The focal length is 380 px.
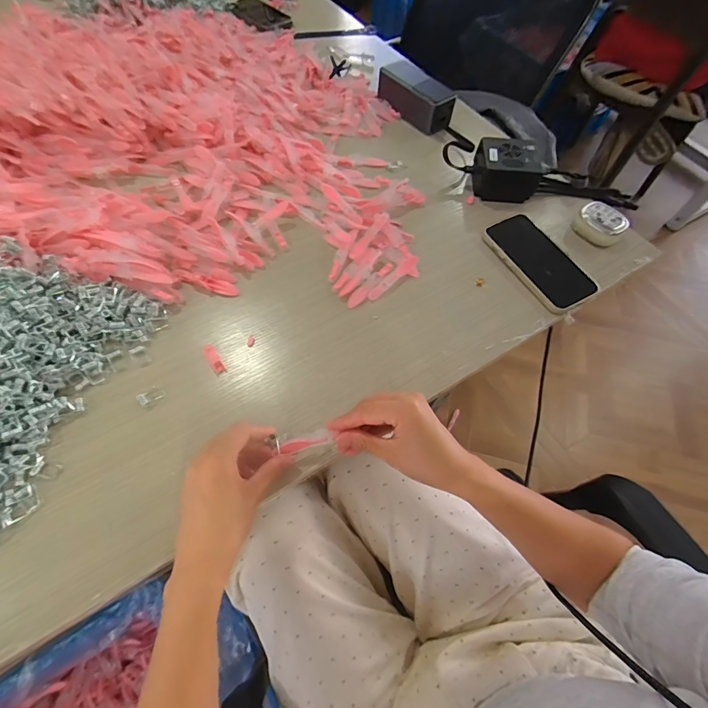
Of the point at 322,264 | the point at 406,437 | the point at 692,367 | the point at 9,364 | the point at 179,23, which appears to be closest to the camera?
the point at 406,437

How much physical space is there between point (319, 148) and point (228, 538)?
514mm

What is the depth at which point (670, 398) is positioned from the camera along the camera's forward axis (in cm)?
127.3

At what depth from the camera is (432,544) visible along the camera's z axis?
407 mm

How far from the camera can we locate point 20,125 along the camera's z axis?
50.1 centimetres

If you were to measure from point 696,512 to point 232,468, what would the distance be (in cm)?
149.9

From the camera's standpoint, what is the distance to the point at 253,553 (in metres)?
0.356

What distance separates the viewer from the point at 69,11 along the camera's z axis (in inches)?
25.48

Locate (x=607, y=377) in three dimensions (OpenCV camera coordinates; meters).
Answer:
(0.841, 0.078, 1.263)

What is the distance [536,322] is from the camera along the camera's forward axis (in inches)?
17.29

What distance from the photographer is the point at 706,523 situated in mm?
1164

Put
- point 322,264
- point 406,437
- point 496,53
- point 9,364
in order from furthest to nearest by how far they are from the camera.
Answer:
point 496,53 > point 322,264 > point 9,364 > point 406,437

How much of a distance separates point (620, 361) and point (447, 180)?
1.111m

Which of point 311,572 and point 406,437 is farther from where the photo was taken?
point 311,572

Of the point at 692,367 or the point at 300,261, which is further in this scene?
the point at 692,367

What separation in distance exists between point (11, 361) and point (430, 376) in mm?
405

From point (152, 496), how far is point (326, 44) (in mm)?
822

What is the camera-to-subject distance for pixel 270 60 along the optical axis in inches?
25.34

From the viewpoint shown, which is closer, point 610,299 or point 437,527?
point 437,527

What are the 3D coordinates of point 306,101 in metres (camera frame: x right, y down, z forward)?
(-0.075, -0.394, 0.594)

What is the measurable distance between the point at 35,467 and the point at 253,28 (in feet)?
2.717

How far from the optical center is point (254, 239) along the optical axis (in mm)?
468

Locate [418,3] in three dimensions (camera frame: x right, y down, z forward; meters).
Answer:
(0.157, -0.850, 0.924)
